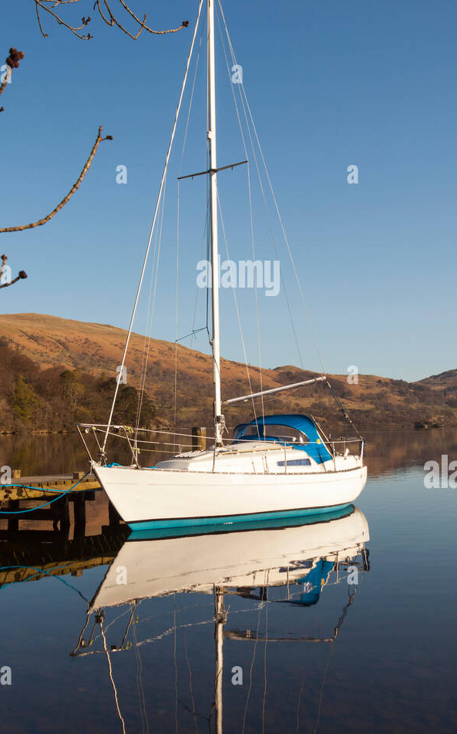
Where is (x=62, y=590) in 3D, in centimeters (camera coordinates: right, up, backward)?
(-343, -461, -1488)

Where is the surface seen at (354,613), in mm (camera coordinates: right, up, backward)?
(2254, -4358, -12737)

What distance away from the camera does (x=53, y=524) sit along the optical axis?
924 inches

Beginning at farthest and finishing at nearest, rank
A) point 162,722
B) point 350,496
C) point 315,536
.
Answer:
point 350,496, point 315,536, point 162,722

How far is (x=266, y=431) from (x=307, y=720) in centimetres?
1637

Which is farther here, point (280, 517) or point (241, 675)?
point (280, 517)

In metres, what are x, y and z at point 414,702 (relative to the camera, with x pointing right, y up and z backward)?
(2.21, -3.95, -8.56)

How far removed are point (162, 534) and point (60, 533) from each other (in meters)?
3.78

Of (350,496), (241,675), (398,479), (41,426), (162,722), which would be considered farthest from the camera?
(41,426)

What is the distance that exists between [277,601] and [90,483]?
10.3 meters

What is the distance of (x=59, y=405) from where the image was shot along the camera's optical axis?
7924 cm

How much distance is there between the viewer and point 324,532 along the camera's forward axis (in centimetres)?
2164

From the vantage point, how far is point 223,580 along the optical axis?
1494 centimetres

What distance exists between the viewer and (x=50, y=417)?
76.8 metres

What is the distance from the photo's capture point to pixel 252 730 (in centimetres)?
786

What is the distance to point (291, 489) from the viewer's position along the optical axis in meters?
22.1

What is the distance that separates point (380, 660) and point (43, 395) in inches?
2927

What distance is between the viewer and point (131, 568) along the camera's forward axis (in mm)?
16538

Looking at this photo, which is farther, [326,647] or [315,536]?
[315,536]

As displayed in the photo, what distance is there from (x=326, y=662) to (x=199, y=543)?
9.55m

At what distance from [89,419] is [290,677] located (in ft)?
230

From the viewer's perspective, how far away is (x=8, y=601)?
46.1 ft

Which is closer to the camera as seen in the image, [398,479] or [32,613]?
[32,613]
